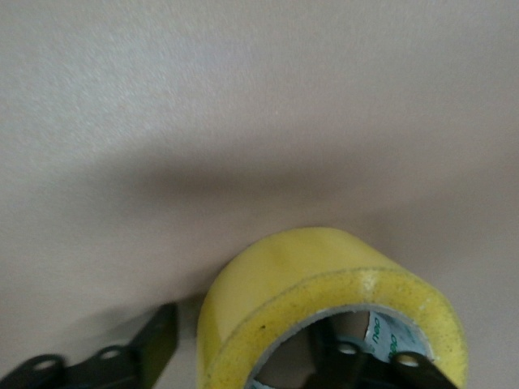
Fingertips to the tape at [324, 284]: how far?
A) 1.7 inches
B) 2.9 inches
B) 2.9 inches
